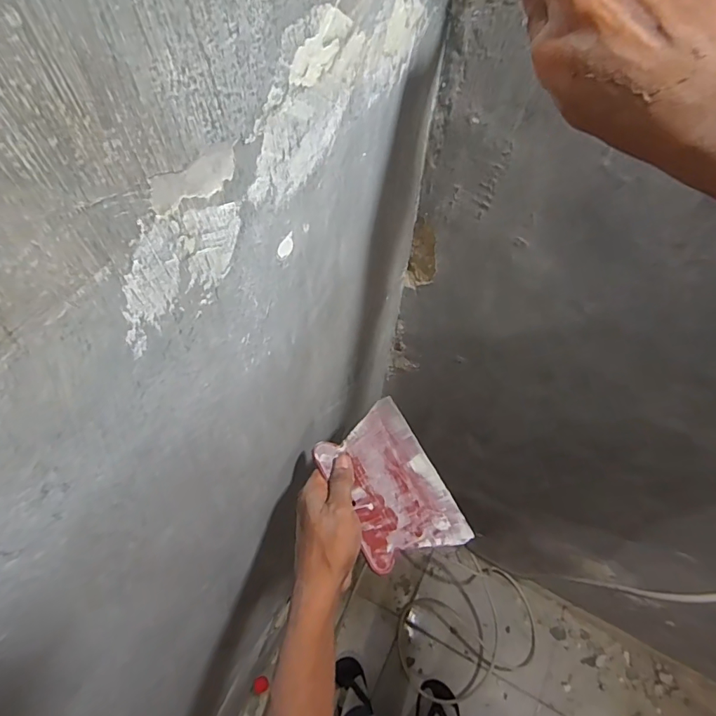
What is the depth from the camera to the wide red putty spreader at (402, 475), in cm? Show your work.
Edge pixels: (376, 401), (461, 545)
True size across the line of sight ≈ 17.4 cm
Size in the image = √((461 - 376)² + (545 - 401)²) = 167 px
Focal length ≈ 470 px
Depth = focal length · true size / size in the image = 470 · 17.4 / 167 = 49.0 cm
